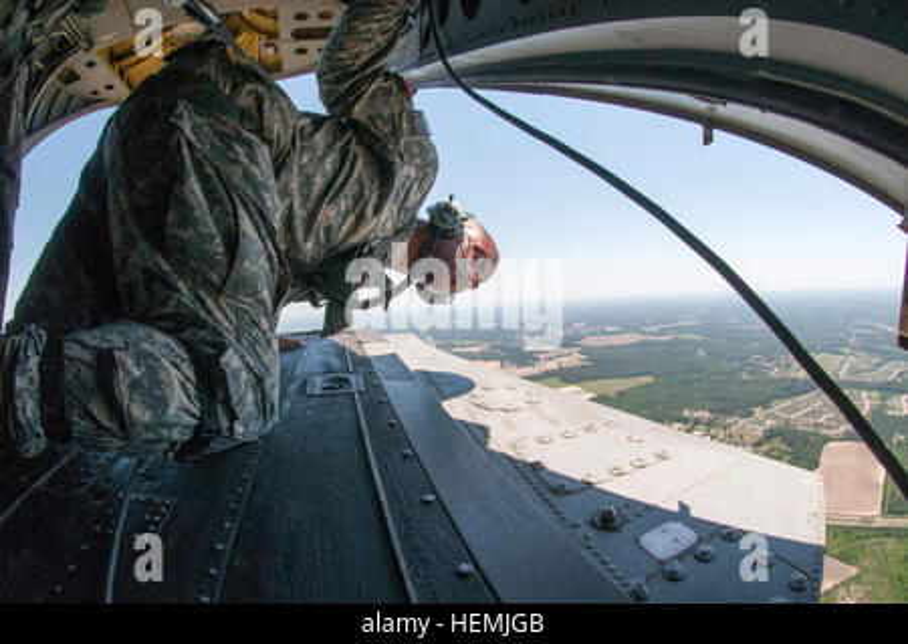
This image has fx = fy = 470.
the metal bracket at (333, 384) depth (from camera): 37.5 inches
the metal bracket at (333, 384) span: 4.3 inches
